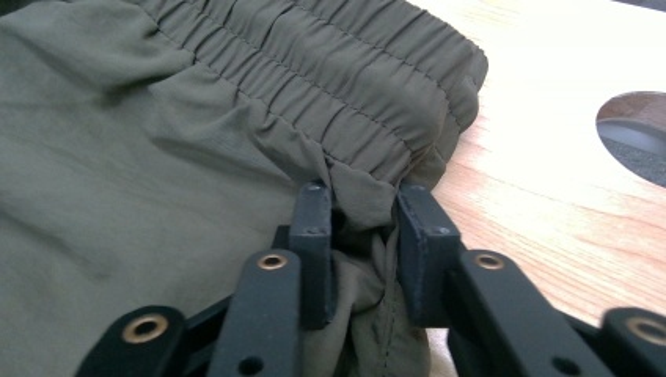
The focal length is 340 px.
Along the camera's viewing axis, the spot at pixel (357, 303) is 83 mm out.
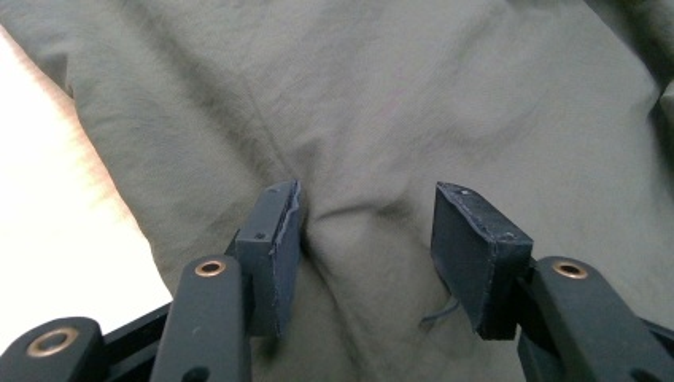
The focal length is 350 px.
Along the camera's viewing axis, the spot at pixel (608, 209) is 153 mm out.
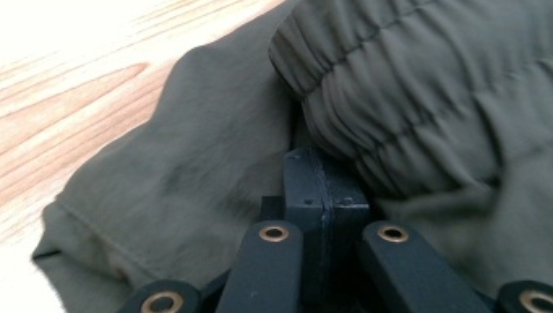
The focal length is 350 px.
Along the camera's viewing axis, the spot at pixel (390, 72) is 82 mm out.
